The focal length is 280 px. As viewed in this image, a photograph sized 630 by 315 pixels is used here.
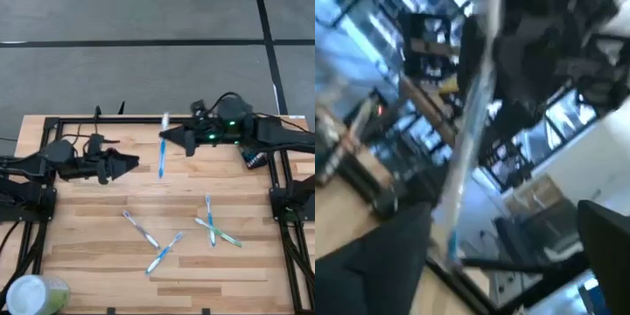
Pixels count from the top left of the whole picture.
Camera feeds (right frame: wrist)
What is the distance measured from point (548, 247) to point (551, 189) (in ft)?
6.132

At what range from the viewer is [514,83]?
0.193 metres

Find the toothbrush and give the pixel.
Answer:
(461, 157)

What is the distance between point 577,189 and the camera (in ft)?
14.721

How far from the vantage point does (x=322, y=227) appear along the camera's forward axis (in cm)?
49.8

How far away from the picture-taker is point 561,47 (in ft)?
0.696

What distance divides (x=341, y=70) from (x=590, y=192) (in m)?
3.917

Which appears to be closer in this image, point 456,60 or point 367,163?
point 456,60

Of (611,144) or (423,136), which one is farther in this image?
(611,144)

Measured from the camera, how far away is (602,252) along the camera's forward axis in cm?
8.7

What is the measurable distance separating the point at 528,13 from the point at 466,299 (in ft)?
2.150

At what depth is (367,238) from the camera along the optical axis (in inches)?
2.92

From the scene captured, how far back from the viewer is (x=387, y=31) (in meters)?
4.338

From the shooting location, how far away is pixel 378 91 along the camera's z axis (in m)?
2.497

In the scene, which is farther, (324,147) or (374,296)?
(324,147)

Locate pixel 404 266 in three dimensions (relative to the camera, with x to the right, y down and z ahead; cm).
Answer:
(-1.9, 3.0, 7.9)

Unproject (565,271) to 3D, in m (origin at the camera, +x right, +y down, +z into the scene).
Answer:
(0.215, 0.263, 0.641)

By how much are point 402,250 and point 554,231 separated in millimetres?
3032
